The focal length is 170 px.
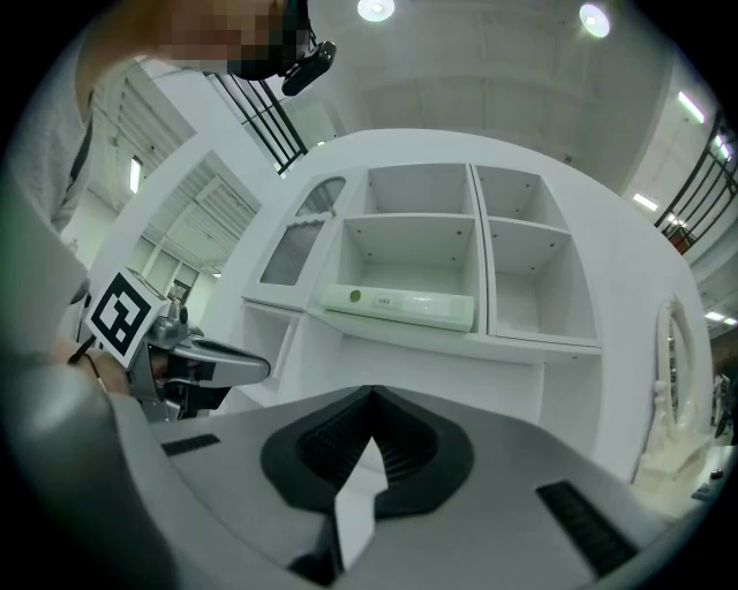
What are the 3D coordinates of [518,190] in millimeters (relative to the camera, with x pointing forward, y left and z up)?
(487, -557, 404)

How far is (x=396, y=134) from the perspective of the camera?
53.87 inches

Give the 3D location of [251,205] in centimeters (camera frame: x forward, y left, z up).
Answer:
(158.4, 133.9, 100.9)

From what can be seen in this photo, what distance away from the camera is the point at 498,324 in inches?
19.03

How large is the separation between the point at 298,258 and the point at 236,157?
5.818 ft

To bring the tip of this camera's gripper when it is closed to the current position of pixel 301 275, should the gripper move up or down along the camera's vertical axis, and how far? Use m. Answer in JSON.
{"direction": "up", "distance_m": 0.108}

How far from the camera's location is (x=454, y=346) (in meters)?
0.363

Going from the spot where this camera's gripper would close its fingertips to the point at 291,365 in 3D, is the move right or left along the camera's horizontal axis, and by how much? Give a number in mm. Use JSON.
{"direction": "left", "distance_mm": 185}

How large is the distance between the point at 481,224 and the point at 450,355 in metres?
0.384

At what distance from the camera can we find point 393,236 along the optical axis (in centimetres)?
54.2

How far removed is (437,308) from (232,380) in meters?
0.314

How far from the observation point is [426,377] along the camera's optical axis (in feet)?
1.597

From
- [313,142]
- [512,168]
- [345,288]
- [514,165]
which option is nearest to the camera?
[345,288]

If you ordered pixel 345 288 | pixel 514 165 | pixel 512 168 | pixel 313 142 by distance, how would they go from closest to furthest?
pixel 345 288 → pixel 512 168 → pixel 514 165 → pixel 313 142

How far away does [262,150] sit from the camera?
5.139 feet

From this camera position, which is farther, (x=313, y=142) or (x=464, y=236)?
(x=313, y=142)

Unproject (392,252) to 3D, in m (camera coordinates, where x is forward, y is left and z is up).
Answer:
(0.623, -0.074, 0.158)

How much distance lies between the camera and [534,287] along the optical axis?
480 millimetres

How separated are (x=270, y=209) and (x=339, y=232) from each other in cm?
135.1

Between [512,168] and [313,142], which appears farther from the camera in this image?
[313,142]

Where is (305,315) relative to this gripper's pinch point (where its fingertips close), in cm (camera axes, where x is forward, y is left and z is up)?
(30.9, 16.0, 0.6)

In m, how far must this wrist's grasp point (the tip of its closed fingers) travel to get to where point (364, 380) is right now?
0.478

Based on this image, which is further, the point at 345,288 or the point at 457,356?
the point at 457,356

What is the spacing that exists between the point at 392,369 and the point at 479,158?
4.446 ft

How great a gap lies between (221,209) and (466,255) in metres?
2.912

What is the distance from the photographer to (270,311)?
460 mm

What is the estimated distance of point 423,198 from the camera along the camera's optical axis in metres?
0.688
